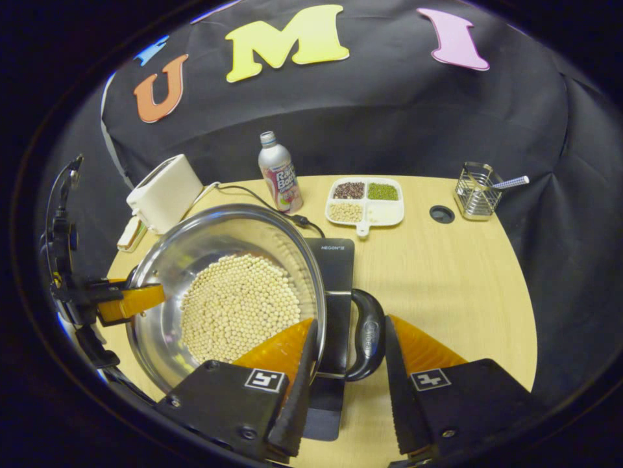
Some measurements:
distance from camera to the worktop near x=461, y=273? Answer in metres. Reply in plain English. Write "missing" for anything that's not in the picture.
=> About 0.27 m.
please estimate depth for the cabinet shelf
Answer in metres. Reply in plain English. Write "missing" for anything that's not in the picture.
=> missing
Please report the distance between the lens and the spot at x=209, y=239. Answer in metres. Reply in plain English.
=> It's 0.26 m away.
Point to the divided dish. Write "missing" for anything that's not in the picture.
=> x=365, y=201
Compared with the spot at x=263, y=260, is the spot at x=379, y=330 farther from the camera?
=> No
